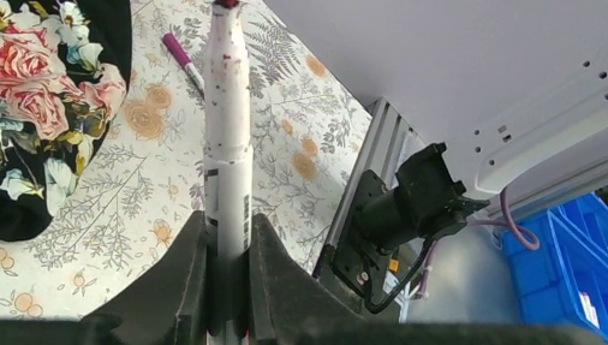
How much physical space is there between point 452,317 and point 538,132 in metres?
0.31

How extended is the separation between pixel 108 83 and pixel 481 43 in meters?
0.59

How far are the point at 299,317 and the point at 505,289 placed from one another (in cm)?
85.8

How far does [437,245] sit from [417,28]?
33.2 cm

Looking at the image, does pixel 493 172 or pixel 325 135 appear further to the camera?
pixel 325 135

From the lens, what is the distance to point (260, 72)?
674 millimetres

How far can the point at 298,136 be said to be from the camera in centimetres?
66.2

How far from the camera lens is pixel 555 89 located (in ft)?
1.59

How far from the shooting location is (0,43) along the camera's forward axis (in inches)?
14.76

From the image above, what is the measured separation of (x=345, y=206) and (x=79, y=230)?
351mm

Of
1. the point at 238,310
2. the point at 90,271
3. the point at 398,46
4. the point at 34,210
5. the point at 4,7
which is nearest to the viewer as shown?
the point at 238,310

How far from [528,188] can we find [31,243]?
2.507ft

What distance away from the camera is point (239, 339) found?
0.12m

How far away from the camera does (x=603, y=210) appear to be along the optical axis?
118.3 centimetres

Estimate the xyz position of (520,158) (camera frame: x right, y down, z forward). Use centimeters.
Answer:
(19.9, -1.4, 50.8)

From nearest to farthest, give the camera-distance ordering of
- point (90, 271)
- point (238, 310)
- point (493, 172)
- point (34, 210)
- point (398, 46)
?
1. point (238, 310)
2. point (34, 210)
3. point (90, 271)
4. point (493, 172)
5. point (398, 46)

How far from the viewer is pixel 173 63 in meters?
0.56

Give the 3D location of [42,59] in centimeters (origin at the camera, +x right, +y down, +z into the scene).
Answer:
(-22.2, -9.6, 41.1)

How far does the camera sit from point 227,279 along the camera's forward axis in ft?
0.36

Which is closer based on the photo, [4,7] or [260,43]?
[4,7]

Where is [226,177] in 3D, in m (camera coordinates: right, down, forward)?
(-0.015, 0.001, 0.100)

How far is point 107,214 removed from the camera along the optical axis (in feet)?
1.34

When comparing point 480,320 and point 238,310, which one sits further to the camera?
point 480,320
